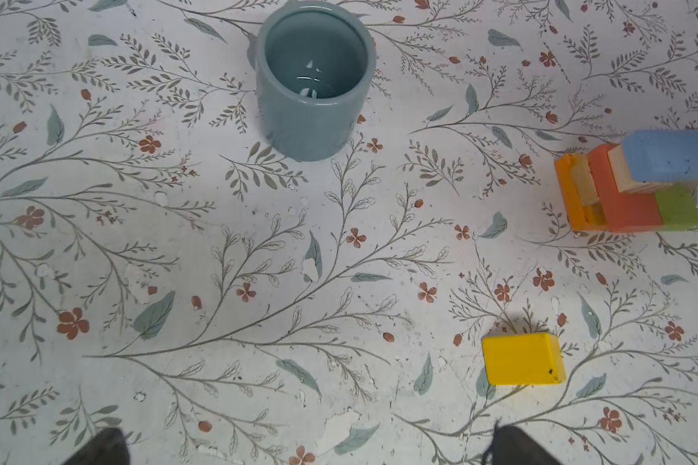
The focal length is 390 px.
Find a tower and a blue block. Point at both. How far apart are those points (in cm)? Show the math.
Tower: pixel (641, 188), depth ~ 26.6 cm
Blue block: pixel (677, 155), depth ~ 24.8 cm
Difference across the image ~ 2.0 cm
Depth difference = 26.6 - 24.8 = 1.8 cm
Distance = sqrt(difference across the image**2 + depth difference**2) = sqrt(2.0**2 + 1.8**2) = 2.7 cm
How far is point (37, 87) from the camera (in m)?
0.29
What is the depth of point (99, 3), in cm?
32.3
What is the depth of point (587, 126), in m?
0.34
